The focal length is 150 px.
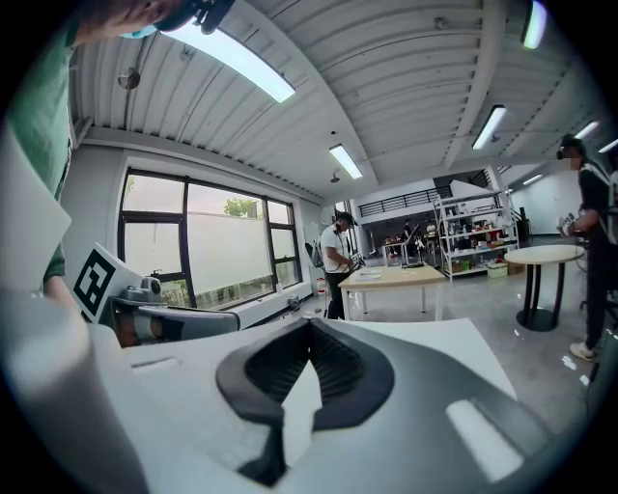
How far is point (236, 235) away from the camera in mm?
2538

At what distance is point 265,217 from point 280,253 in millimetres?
908

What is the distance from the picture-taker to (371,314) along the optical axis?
6.888 ft

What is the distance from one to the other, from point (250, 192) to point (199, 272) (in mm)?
1879

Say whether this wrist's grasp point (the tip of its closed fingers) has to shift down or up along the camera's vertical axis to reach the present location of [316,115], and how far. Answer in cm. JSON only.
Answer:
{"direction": "up", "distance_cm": 177.4}

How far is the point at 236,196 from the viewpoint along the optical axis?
2.602 m

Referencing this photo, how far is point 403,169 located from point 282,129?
305.7 centimetres

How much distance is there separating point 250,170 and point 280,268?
2198mm

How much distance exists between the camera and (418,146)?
6.649ft

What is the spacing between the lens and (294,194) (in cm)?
355.7

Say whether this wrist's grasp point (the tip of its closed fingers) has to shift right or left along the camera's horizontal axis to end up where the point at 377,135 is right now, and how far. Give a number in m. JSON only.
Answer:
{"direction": "right", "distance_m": 1.094}

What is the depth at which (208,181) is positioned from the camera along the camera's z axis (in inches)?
81.27

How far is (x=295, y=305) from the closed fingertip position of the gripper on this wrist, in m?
2.953

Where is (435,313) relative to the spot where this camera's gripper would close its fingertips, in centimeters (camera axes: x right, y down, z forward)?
(173.3, 87.5, 146.3)

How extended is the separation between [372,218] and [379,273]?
3.479m

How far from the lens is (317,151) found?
91.32 inches

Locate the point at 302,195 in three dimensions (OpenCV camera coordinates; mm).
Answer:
(-240, -1389, 3774)

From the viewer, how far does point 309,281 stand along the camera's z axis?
144.30 inches

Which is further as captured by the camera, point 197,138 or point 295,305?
point 295,305

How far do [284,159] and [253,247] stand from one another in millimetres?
1804

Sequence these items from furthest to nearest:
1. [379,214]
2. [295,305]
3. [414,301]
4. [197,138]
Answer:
1. [379,214]
2. [295,305]
3. [414,301]
4. [197,138]

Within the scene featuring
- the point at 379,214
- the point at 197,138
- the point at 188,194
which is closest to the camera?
the point at 197,138

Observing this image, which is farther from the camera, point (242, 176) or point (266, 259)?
point (266, 259)

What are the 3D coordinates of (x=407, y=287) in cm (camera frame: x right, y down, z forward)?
(83.7, 34.9, 110.8)

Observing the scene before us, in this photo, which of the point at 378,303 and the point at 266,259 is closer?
the point at 378,303

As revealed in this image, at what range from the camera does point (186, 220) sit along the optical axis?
1730 millimetres

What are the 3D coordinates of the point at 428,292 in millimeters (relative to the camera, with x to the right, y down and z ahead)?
(2208, 870, 2257)
